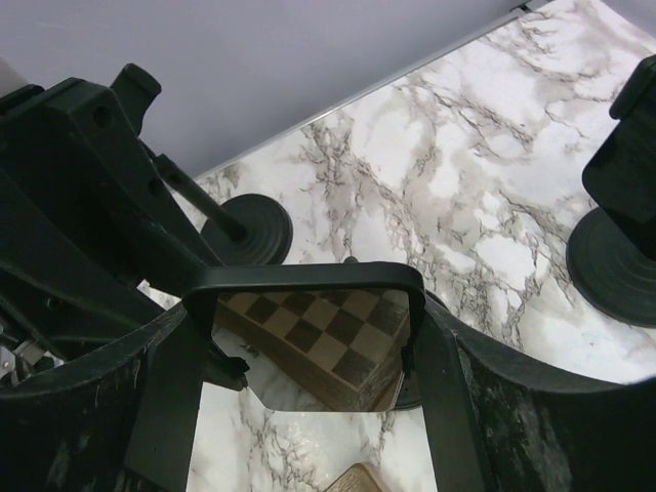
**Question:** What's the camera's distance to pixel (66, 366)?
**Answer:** 87 millimeters.

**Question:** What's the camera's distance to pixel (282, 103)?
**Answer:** 527 millimeters.

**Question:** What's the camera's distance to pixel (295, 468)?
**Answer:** 343 millimeters.

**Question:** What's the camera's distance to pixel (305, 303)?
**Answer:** 118 millimeters.

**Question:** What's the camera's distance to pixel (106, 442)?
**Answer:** 76 millimeters.

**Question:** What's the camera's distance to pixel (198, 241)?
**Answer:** 173 millimeters.

